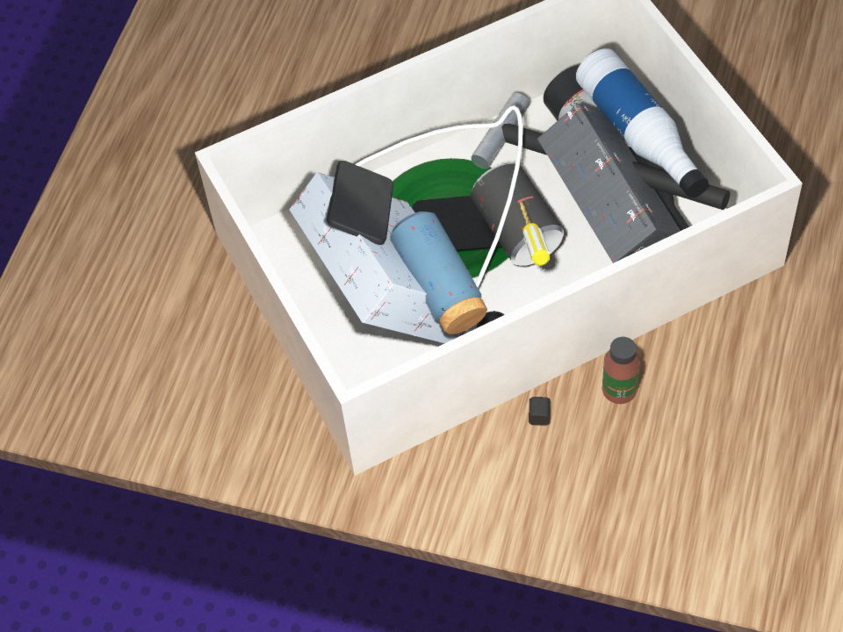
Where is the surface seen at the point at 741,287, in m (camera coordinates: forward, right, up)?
(2.116, 0.396, 0.035)

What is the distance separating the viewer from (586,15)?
2207 mm

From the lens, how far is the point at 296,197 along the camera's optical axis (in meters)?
2.204

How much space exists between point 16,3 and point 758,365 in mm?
1895

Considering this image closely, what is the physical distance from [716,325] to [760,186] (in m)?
0.176

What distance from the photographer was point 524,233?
6.511ft

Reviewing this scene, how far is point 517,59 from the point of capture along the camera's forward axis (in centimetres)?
220.8

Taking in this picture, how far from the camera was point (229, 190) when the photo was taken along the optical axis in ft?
6.981

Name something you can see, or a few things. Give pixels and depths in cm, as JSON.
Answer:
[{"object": "bottle", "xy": [638, 117], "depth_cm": 207.1}]

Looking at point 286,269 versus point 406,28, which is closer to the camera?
point 286,269

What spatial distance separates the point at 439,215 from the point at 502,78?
0.209 m

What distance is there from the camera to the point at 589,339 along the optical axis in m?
2.028

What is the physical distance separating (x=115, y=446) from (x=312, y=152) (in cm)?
44.1

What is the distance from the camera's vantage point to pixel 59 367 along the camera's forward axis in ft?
6.910

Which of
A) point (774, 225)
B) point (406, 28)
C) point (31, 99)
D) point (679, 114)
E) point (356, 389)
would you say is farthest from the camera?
point (31, 99)

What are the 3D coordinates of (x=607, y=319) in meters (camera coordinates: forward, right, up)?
(2.012, 0.219, -0.005)

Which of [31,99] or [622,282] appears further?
[31,99]

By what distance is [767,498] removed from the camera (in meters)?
1.959
